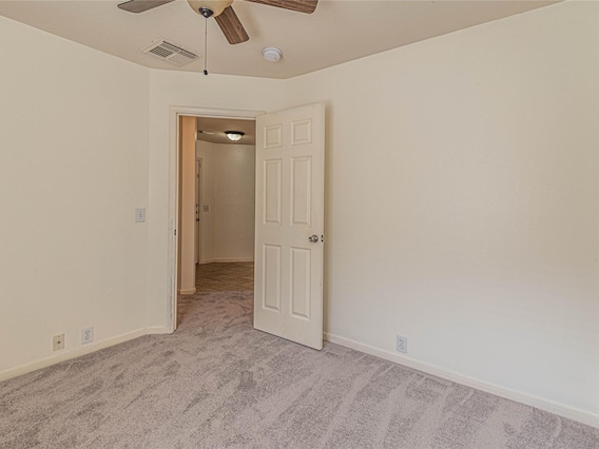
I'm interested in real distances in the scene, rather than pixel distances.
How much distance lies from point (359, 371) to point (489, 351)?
87cm

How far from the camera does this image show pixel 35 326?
2.32 meters

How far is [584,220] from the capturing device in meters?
1.78

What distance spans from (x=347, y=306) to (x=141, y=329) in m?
1.87

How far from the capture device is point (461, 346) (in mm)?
2190

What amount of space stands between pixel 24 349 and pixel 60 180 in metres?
1.21

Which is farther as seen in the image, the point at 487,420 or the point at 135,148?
the point at 135,148

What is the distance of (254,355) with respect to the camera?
255 cm

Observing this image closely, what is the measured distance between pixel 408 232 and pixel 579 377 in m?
1.26

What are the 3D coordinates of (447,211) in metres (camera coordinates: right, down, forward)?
(1.03, -0.09, 2.24)

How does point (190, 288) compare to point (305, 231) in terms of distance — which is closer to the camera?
point (305, 231)

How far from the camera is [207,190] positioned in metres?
6.80

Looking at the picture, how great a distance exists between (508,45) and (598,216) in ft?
3.77

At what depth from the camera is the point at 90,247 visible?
2.61m

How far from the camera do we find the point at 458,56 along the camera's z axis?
2192mm

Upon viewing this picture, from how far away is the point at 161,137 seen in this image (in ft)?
9.74

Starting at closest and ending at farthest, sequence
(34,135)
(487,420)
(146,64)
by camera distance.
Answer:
(487,420), (34,135), (146,64)

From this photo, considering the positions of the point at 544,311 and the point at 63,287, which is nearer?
the point at 544,311

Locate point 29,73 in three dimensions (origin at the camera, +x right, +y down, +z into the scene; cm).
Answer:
(-186, -104, 224)

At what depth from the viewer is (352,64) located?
269 centimetres

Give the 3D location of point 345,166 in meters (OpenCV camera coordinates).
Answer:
(0.39, -0.50, 2.75)

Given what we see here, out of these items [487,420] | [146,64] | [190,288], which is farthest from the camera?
[190,288]

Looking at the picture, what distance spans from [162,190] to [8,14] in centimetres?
149
